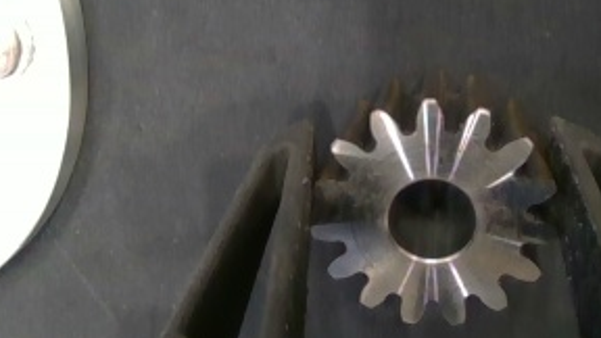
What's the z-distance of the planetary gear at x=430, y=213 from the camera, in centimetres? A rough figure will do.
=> Approx. 12 cm.
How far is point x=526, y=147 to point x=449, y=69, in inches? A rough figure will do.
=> Approx. 1 in.
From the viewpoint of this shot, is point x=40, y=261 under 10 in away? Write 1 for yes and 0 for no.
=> 1
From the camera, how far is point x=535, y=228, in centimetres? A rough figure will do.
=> Approx. 12 cm.
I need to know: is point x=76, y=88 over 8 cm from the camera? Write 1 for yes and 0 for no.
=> 1
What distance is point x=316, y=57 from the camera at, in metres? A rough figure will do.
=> Approx. 0.13 m.
